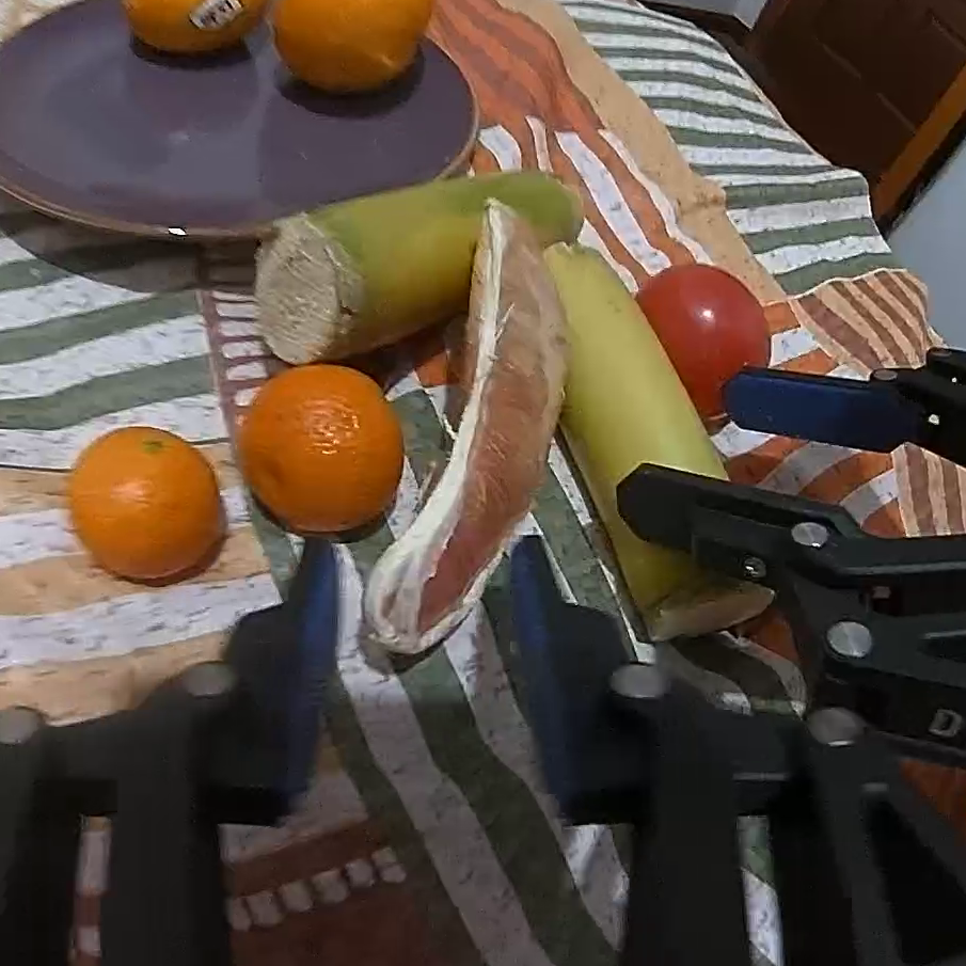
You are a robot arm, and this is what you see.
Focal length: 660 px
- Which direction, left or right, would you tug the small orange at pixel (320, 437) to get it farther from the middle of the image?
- left
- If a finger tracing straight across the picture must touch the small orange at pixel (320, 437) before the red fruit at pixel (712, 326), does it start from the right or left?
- left
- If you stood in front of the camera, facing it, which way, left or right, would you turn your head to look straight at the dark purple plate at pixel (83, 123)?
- right
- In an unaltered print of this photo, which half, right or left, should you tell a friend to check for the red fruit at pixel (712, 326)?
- right
